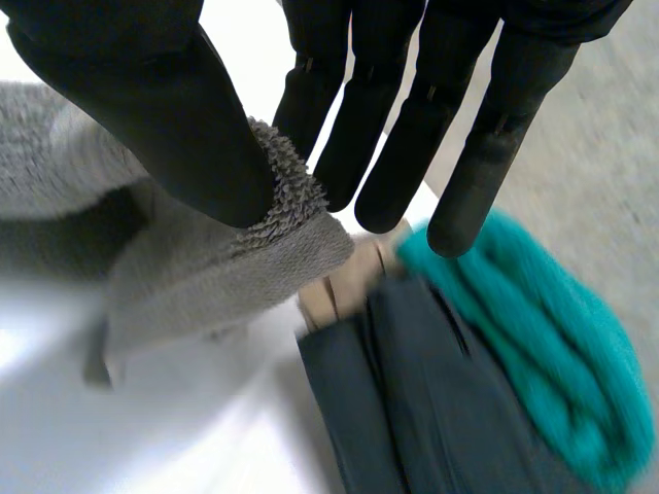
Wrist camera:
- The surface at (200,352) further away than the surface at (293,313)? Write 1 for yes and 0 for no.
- 0
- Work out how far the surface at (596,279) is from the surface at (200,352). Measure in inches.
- 23.5 inches
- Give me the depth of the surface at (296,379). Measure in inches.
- 11.9 inches
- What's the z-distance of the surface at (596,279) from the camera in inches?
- 23.8 inches
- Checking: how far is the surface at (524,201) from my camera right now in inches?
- 24.5 inches
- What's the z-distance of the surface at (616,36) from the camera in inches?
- 19.4 inches
